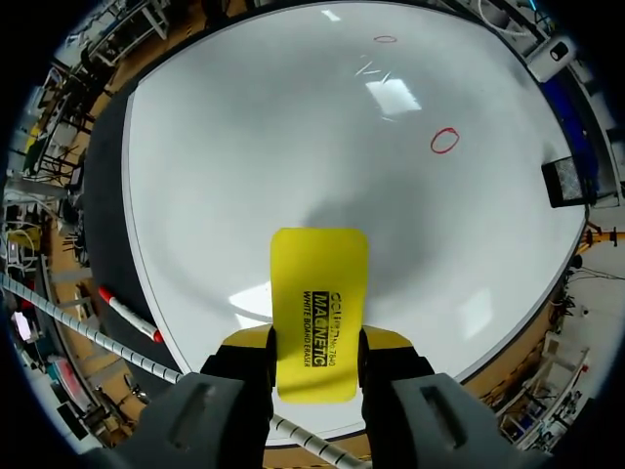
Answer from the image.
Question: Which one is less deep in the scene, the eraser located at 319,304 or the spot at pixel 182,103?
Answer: the eraser located at 319,304

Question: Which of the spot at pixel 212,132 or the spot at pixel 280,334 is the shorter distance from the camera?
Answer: the spot at pixel 280,334

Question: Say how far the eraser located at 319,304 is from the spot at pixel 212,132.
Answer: 187 mm

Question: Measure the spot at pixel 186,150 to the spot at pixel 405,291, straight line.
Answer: 249 mm

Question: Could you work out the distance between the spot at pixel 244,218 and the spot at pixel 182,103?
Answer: 179 mm

